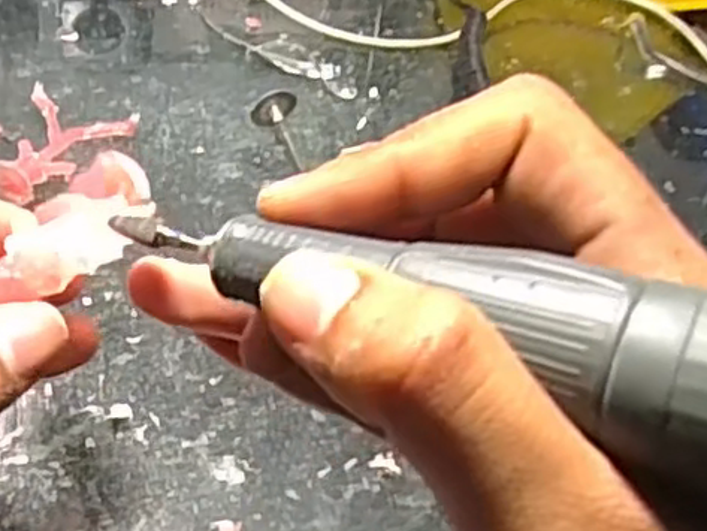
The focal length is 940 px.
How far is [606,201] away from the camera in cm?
16.1

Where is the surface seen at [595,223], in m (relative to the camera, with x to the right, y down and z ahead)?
(0.039, -0.007, 0.161)

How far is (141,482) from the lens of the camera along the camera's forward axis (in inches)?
10.33

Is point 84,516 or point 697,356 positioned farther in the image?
point 84,516

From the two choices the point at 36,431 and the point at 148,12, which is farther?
the point at 148,12

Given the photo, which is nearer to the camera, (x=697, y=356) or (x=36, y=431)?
(x=697, y=356)

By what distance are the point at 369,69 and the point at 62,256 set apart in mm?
294

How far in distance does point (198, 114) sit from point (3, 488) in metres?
0.20

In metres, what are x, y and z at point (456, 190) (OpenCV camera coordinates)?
(0.017, -0.013, 0.164)

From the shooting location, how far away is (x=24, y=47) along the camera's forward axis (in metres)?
0.42

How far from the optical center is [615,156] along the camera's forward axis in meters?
0.16

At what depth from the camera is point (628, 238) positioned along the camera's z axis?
160 mm

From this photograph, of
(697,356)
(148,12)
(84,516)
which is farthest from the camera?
(148,12)

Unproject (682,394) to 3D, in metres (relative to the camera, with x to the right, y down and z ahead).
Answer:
(0.042, 0.017, 0.130)

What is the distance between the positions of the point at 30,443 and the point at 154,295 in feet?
0.33

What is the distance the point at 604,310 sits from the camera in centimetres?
13.8

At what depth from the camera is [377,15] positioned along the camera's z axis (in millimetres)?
499

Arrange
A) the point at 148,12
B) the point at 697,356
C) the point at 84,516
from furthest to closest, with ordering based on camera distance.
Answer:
the point at 148,12
the point at 84,516
the point at 697,356

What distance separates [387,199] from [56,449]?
0.491ft

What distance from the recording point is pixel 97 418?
0.28 m

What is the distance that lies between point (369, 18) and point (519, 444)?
39.6 centimetres

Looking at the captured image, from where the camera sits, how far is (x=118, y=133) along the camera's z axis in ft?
1.25

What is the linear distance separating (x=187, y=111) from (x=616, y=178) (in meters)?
0.28
